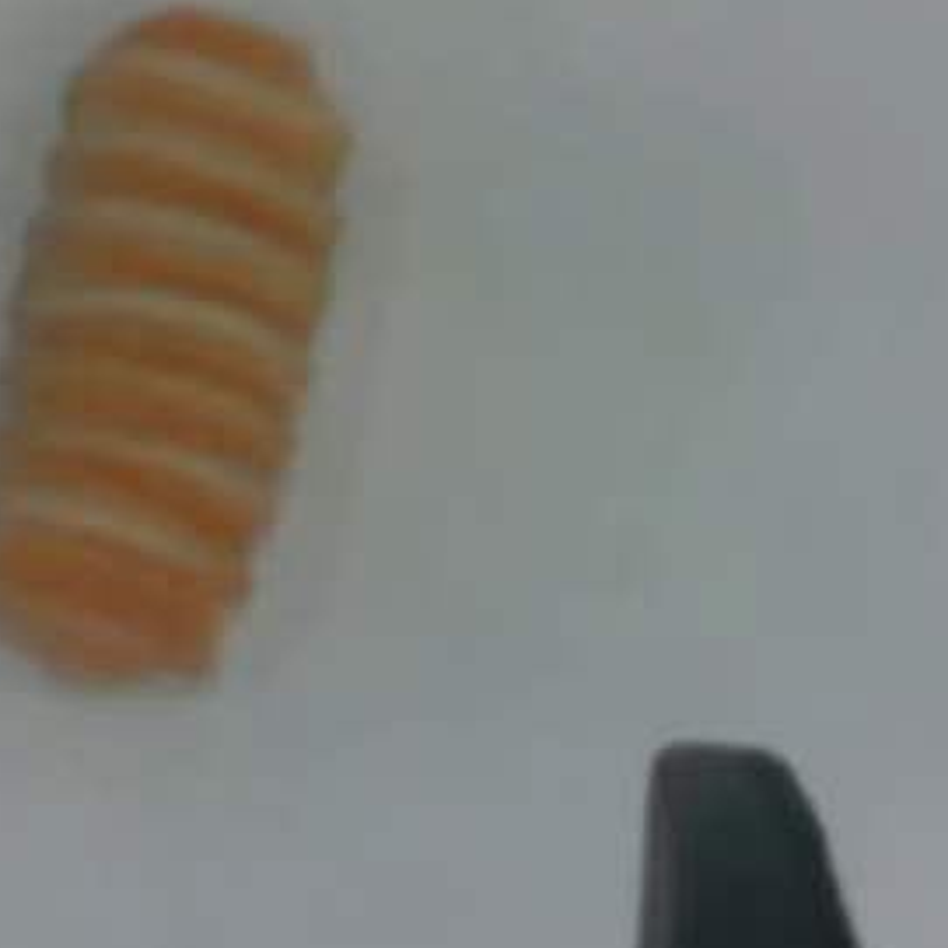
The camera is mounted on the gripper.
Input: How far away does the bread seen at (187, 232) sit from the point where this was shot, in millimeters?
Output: 425 mm.
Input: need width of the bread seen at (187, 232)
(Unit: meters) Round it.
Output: 0.06 m.
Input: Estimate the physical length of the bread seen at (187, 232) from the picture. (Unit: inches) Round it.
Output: 6 in.
